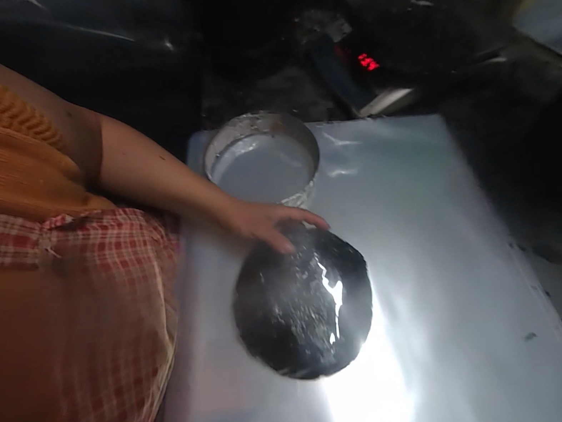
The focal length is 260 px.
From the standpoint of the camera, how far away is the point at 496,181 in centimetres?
44.9

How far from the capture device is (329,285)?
0.312 metres

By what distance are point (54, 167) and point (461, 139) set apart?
622 mm

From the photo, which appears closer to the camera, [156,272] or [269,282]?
[156,272]

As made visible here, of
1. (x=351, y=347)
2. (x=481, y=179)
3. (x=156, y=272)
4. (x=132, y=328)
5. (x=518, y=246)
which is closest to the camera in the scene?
(x=132, y=328)

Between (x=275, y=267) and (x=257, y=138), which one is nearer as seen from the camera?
(x=275, y=267)

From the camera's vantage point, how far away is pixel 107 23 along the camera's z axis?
0.717m

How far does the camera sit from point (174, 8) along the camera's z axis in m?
0.852

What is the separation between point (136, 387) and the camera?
0.210 m

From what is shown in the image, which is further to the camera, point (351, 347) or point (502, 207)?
point (502, 207)

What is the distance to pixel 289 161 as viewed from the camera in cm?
52.1

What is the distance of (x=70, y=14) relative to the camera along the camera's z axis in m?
0.693

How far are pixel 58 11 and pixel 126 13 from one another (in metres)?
0.166

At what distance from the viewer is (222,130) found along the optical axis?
0.453 metres

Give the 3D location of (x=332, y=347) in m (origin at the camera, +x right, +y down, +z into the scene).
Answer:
(0.057, 0.149, 0.286)

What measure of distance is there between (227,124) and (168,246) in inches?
9.05

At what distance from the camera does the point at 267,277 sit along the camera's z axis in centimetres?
32.6

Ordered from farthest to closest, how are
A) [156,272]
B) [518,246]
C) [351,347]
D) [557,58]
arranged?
1. [557,58]
2. [518,246]
3. [351,347]
4. [156,272]

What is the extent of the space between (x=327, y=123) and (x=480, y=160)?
29.2cm

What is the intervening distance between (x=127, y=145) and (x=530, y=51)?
89.5 centimetres

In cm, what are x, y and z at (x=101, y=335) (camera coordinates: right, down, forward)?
(-13.4, 9.3, 19.5)

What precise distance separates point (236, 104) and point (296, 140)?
19.1cm

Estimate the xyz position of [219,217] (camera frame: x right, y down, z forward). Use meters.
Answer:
(-0.079, 0.008, 0.335)
